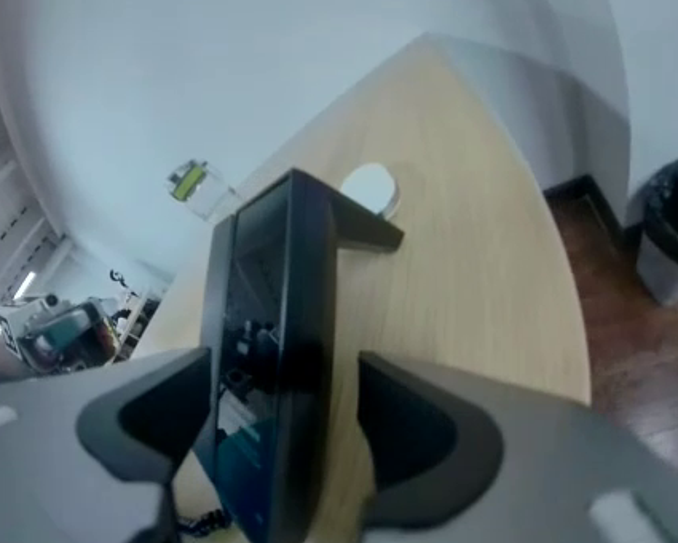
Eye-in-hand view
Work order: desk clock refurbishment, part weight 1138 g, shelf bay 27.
Q1. Is the separation between the spot near (270, 364) and the camera under 35 mm? Yes or no?
A1. no

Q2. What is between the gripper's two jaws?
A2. A black object with a glossy face

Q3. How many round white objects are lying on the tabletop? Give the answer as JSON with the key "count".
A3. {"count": 1}

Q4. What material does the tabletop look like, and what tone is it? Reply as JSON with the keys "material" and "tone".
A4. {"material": "wood", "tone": "light"}

Q5. the surface at (299, 130) further than 420 mm from cam
Yes or no?
A5. yes

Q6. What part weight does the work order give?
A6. The work order gives a part weight of 1138 g.

